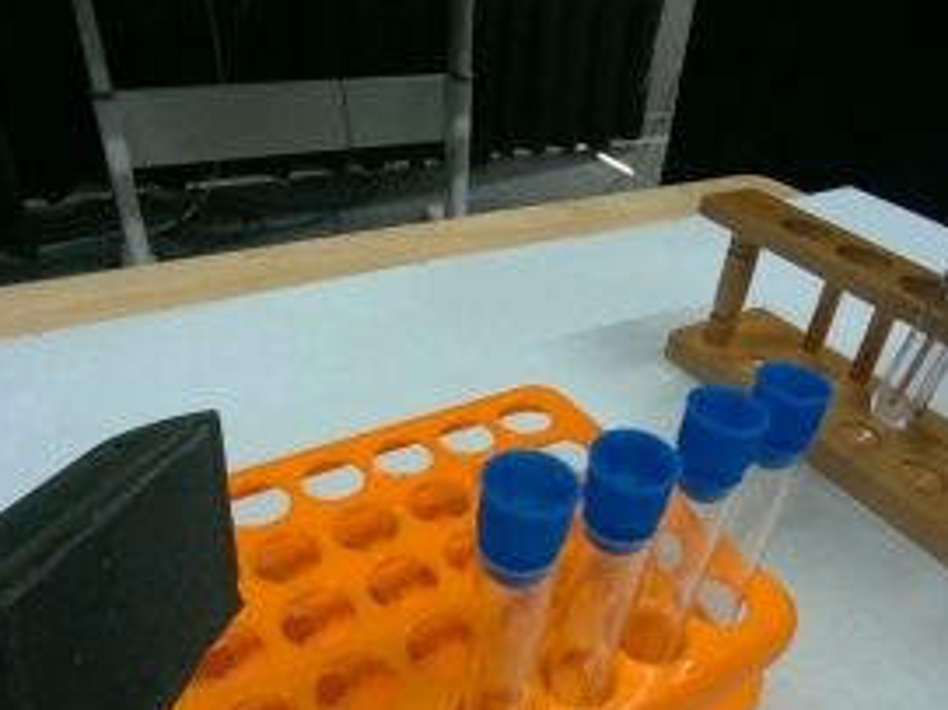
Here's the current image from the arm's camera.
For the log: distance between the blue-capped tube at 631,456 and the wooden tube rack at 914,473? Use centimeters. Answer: 21.8 cm
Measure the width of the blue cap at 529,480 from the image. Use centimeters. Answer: 1.4 cm
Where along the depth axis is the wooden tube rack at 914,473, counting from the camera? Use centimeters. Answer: 30.6 cm
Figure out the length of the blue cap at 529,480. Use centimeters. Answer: 2.3 cm
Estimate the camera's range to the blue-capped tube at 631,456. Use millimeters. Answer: 137 mm
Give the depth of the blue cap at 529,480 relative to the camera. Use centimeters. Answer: 12.6 cm
